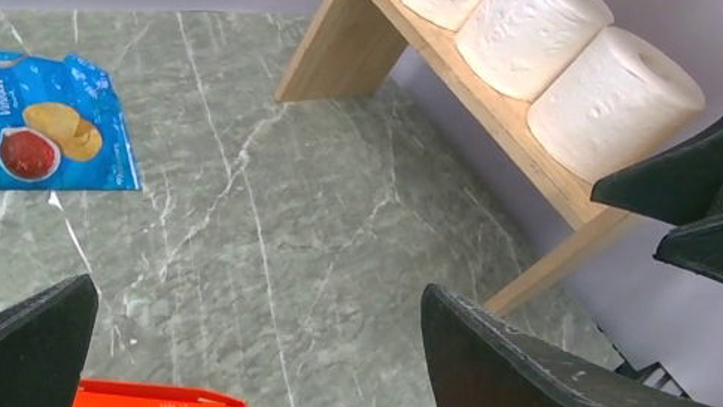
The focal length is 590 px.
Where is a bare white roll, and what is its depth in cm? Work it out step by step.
Position in the image: (623, 97)
Edge pixels: (563, 164), (665, 56)
Apparent span = √((665 - 563)² + (164 - 56)²) = 149 px
True span ≈ 13.5 cm
Depth = focal length · true span / apparent span = 590 · 13.5 / 149 = 53.5 cm
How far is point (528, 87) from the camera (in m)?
0.577
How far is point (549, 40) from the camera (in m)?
0.542
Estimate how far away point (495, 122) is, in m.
0.553
